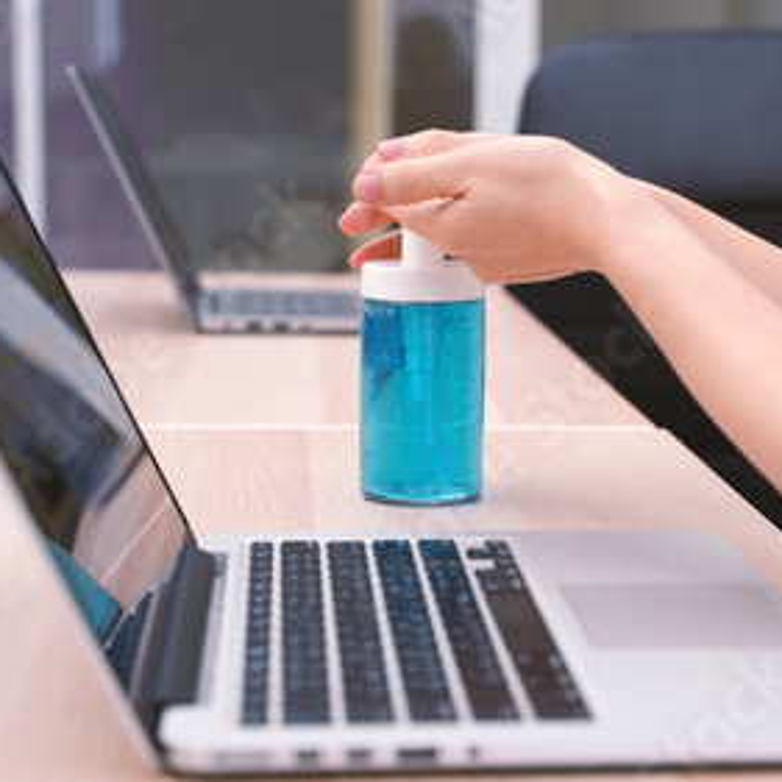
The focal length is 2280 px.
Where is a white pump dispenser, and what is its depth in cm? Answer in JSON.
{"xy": [418, 276], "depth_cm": 99.2}
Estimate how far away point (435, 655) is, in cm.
78.3
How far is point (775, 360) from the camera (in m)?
0.859
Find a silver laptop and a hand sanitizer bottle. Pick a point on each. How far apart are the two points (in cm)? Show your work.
Silver laptop: pixel (182, 260), depth: about 165.6 cm
Hand sanitizer bottle: pixel (421, 379), depth: about 100.8 cm
Gap in the image plane: about 22.9 cm
Depth gap = 165.6 - 100.8 = 64.8 cm
Straight-line distance = sqrt(gap in the image plane^2 + depth gap^2) = sqrt(22.9^2 + 64.8^2) = 68.7 cm
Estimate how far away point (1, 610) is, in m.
0.876
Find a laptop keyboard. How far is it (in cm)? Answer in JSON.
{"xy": [404, 638], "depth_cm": 79.6}
